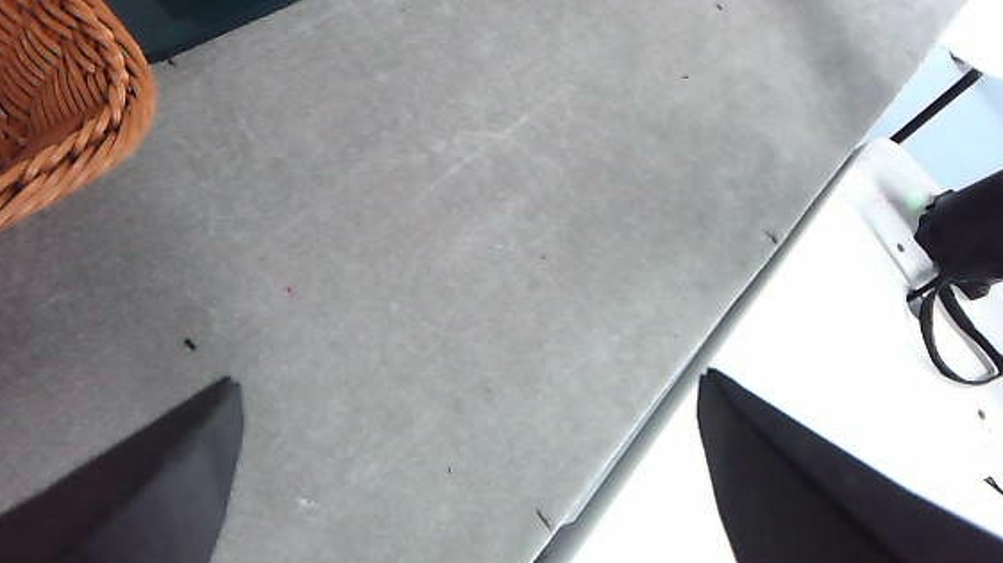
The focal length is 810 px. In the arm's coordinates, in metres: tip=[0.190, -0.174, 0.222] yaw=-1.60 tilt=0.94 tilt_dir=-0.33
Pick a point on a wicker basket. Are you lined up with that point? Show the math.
Wicker basket: pixel (20, 84)
Spot straight below the gripper: (263, 555)
Gap right in the image ≈ -0.110 m
Gap up in the image ≈ 0.149 m
Image right, in the arm's axes = (cos(yaw), sin(yaw)) = (cos(-1.60), sin(-1.60)) = (-0.029, -1.000)
Image up, in the arm's axes = (-sin(yaw), cos(yaw)) = (1.000, -0.029)
Move = gap right * image right + gap up * image up = -0.110 * (-0.029, -1.000) + 0.149 * (1.000, -0.029) = (0.152, 0.106) m
New position = tip + move = (0.190, -0.174) + (0.152, 0.106) = (0.342, -0.068) m
Distance to move = sqrt(0.152^2 + 0.106^2) = 0.185 m
Lined up (within 0.02 m)? 0.185 >= 0.02, so no
